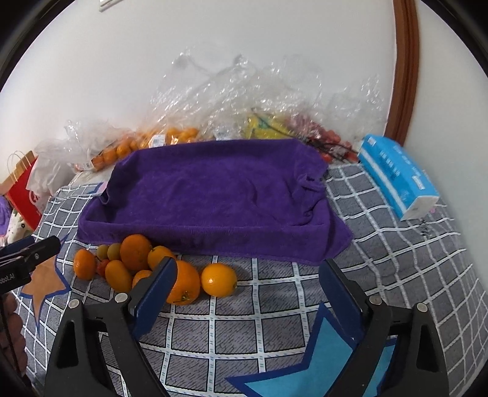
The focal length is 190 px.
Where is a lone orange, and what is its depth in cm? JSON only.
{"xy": [219, 279], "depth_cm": 15.8}
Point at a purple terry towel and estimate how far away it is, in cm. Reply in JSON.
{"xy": [213, 195], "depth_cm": 26.9}
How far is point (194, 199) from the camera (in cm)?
26.4
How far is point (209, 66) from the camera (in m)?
0.343
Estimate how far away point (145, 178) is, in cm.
31.3
